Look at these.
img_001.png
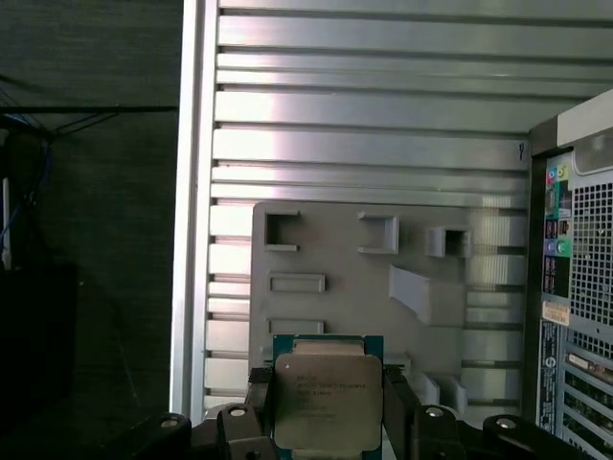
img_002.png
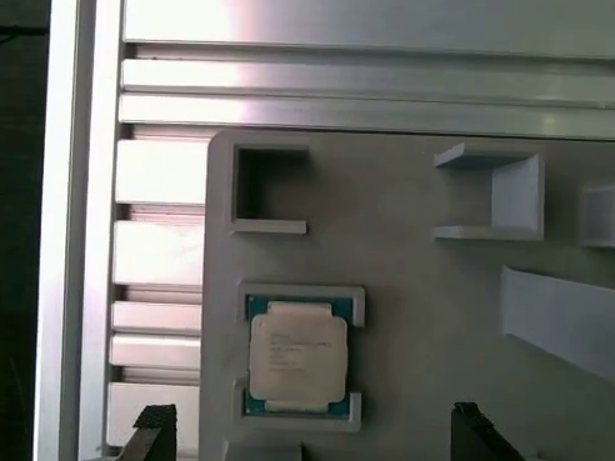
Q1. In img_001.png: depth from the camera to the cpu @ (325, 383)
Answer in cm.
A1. 15.0

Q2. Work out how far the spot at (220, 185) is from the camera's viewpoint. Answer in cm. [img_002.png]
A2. 23.4

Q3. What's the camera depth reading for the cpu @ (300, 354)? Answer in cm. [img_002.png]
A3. 22.1

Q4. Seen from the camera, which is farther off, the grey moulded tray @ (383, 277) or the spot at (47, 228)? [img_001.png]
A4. spot at (47, 228)

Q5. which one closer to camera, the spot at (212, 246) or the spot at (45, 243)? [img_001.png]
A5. spot at (212, 246)

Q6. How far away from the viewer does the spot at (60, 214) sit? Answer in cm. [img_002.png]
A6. 23.7

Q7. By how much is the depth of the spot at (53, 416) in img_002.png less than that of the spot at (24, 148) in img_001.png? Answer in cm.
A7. 96.4

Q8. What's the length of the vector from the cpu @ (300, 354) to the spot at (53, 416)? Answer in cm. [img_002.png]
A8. 12.9

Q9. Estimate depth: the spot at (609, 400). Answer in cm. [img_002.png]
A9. 24.1

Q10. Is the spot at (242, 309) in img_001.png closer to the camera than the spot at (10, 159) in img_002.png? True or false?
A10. True

